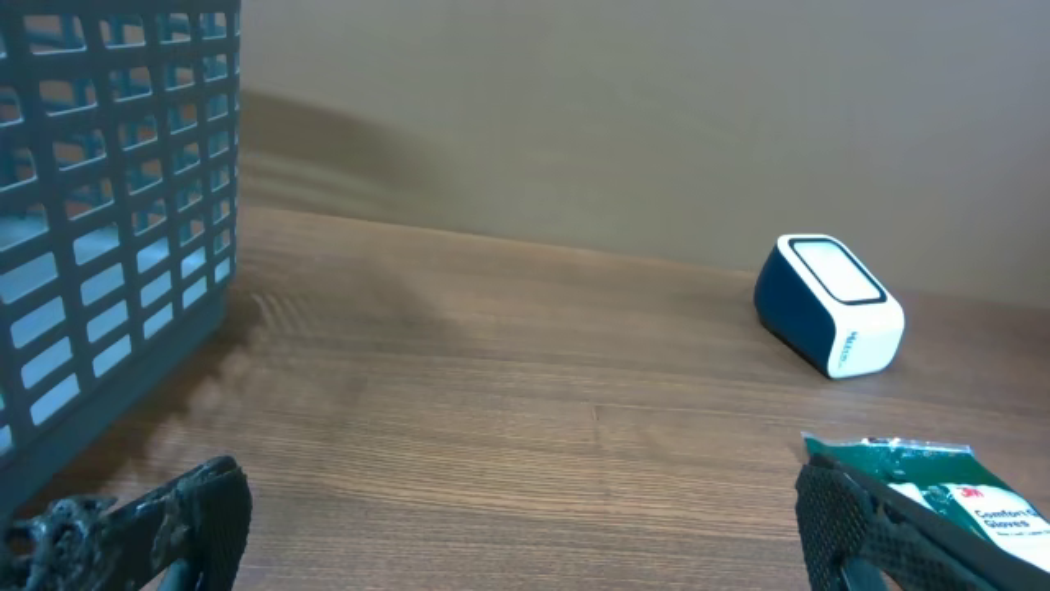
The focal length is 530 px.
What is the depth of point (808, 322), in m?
0.470
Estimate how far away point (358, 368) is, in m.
0.385
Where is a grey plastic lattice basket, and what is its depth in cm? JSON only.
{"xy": [118, 66], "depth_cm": 24.0}
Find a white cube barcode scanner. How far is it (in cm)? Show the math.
Position in the image: (826, 306)
Edges: (769, 258), (893, 357)
Size in the image = √((893 - 769)² + (357 - 258)²) = 159 px
Actual size ≈ 13.9 cm
Distance = focal length · actual size / size in the image = 530 · 13.9 / 159 = 46.3 cm
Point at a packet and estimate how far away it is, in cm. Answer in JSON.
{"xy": [931, 470], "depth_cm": 36.4}
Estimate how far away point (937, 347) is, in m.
0.548
